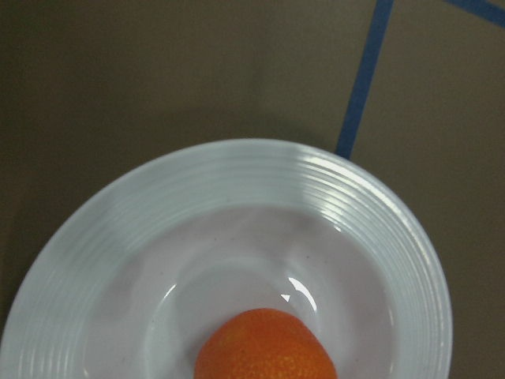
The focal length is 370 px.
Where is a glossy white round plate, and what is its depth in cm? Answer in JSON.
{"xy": [158, 205], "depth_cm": 15.4}
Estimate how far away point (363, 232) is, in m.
0.180
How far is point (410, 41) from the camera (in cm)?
21.1
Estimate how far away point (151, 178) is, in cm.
15.0
